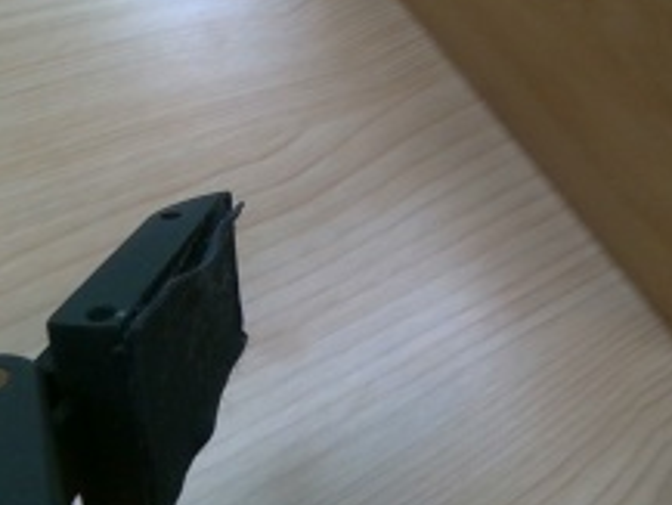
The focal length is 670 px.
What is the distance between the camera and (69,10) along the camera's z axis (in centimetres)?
21.4

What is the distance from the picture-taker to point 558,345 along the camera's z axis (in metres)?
0.15

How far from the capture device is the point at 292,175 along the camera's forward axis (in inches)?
7.15

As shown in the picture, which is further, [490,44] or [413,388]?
[490,44]

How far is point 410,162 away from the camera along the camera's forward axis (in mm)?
184

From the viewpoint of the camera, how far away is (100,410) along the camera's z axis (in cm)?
7.2

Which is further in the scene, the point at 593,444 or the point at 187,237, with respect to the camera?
the point at 593,444

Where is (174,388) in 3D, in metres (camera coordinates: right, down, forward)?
(-0.018, 0.015, 0.079)

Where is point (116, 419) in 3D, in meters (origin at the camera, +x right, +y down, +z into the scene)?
(-0.022, 0.017, 0.072)

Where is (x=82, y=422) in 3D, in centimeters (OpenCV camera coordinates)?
(-2.6, 1.7, 7.2)

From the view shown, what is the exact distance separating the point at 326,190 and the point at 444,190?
0.103 feet

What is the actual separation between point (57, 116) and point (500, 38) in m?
0.12

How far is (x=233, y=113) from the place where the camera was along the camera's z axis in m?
0.19

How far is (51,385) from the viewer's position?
74 millimetres

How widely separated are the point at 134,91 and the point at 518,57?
108mm

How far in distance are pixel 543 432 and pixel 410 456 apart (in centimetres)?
3.0

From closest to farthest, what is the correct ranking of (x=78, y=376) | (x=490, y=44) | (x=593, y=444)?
(x=78, y=376)
(x=593, y=444)
(x=490, y=44)

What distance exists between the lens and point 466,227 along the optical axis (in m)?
0.17

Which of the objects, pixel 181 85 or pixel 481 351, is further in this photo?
pixel 181 85

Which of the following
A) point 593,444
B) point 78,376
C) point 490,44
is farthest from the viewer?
point 490,44

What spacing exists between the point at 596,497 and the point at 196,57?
0.527ft

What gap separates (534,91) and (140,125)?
0.11m

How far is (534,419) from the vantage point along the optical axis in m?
0.15
